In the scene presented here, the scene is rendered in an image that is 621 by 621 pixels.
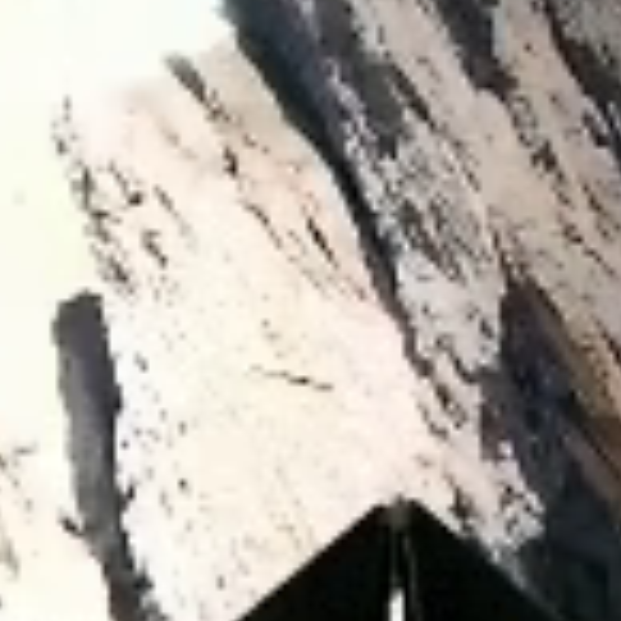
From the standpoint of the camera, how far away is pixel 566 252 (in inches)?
25.75

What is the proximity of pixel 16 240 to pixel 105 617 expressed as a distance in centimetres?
14.2

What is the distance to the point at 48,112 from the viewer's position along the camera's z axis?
58.2 centimetres

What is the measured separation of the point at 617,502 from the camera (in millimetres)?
632

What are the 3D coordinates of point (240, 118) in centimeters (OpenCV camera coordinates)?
(-2.8, -7.6, 61.2)

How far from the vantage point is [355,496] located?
0.588 meters

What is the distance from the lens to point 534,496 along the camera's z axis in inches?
24.33

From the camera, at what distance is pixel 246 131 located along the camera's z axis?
612 millimetres

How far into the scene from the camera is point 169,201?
594 millimetres

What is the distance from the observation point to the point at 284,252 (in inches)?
23.83

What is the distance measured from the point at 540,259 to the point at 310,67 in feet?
0.414

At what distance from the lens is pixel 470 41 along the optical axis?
661mm

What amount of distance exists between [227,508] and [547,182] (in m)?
0.206

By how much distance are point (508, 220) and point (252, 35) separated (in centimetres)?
13.2

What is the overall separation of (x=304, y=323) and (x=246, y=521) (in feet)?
0.269

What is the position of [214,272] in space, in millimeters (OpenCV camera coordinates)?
(-37, -15, 593)

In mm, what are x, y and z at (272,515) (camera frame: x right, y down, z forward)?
(-14, 77, 576)

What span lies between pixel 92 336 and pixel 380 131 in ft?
0.500
